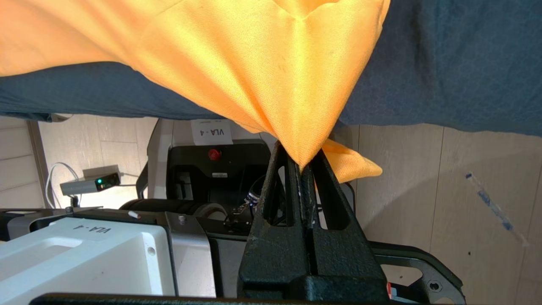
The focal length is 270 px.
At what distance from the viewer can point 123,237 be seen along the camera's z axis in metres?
0.323

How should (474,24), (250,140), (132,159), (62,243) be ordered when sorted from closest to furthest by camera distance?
(474,24), (62,243), (250,140), (132,159)

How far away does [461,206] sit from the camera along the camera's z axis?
0.719 metres

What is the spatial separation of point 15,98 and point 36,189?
3.787 ft

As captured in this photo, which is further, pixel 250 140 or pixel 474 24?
pixel 250 140

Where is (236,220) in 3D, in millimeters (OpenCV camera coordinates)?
(-46, 85, 343)

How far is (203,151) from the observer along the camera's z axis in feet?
2.144

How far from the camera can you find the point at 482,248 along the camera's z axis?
0.727 metres

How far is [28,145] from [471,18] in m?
1.617

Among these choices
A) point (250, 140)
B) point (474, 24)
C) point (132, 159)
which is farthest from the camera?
point (132, 159)

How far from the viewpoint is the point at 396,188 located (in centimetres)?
77.0

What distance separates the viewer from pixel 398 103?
219 mm

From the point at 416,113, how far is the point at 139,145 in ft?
3.436

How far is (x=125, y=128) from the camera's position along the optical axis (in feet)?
3.499

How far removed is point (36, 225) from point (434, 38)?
0.548 meters

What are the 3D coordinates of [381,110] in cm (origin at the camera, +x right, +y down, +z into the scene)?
(9.3, -3.6, 23.4)

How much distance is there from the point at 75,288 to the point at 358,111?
0.318 m

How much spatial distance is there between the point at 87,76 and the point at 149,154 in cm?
44.6

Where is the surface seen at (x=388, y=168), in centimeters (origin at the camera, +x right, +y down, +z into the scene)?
(32.4, 4.5, 76.4)

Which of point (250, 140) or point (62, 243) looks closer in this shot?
point (62, 243)

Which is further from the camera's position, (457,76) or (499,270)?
(499,270)

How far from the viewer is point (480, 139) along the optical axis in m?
0.667

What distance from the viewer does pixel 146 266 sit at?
336mm
